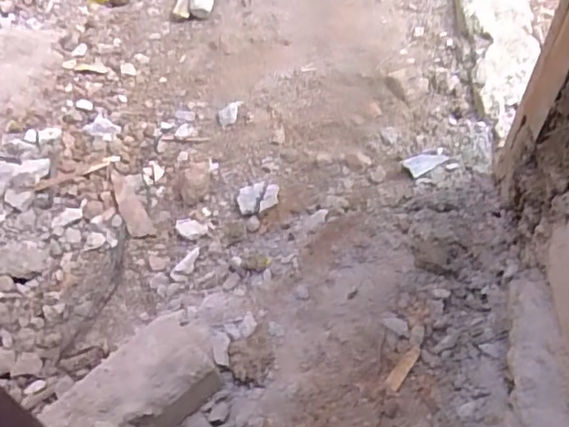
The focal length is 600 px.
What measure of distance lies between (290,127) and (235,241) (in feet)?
0.646

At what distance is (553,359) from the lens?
57.9 centimetres

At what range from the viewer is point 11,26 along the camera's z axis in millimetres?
1183

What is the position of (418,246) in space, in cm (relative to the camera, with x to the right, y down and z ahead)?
(16.4, 4.1, 74.0)

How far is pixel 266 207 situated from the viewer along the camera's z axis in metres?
0.832

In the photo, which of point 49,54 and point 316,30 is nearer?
point 316,30

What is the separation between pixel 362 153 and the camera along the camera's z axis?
84.6 cm

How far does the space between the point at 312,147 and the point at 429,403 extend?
40.0cm

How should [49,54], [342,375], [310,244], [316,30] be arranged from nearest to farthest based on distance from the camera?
[342,375] → [310,244] → [316,30] → [49,54]

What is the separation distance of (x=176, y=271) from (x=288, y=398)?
24.8 cm

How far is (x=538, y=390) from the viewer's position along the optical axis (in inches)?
22.87

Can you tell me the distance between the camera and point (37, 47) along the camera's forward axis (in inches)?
44.27

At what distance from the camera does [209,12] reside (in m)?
1.105

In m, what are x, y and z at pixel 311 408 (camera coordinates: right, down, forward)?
(0.030, 0.217, 0.670)

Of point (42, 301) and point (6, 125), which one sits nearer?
point (42, 301)

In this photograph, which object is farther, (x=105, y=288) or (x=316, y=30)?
(x=316, y=30)

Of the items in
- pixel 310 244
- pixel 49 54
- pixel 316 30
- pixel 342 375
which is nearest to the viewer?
pixel 342 375

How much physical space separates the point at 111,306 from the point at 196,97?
39.0cm

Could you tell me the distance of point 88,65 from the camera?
3.531ft

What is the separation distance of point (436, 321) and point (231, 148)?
407 mm

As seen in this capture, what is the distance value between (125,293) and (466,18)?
0.650 metres

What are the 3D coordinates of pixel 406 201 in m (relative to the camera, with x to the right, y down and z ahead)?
(0.159, -0.015, 0.784)

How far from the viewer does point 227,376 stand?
711 millimetres
